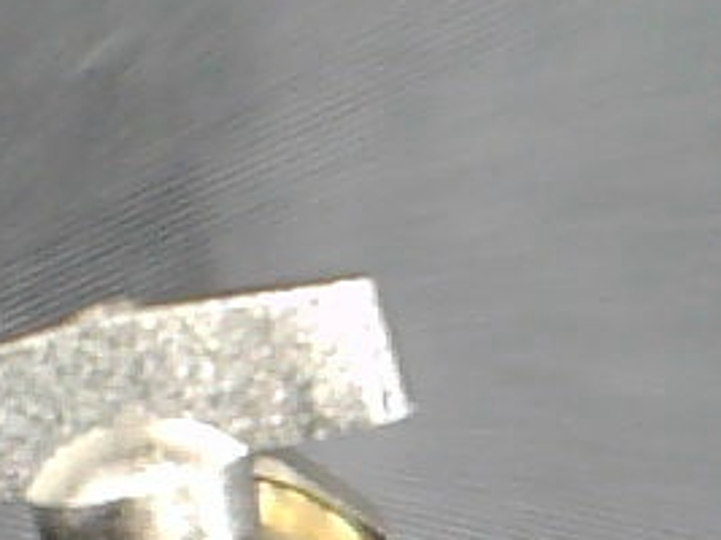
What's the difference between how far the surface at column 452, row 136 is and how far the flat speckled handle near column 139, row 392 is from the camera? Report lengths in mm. The gap is 95 mm.
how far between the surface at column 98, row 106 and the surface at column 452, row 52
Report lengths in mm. Estimated: 53 mm.
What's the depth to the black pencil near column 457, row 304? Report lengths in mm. I don't see any black pencil in this image.
